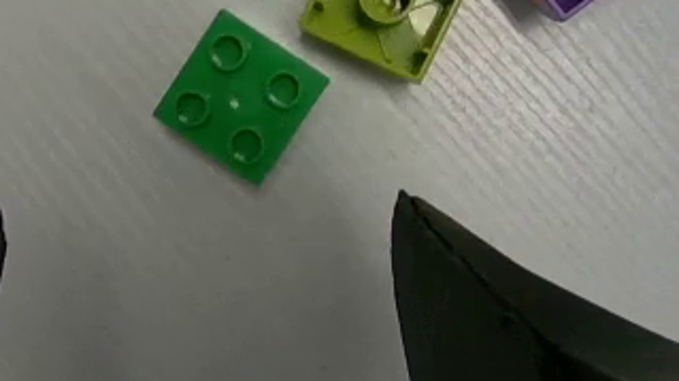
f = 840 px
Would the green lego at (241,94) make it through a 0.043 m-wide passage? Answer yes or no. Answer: Yes.
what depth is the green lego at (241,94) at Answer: 0.201 m.
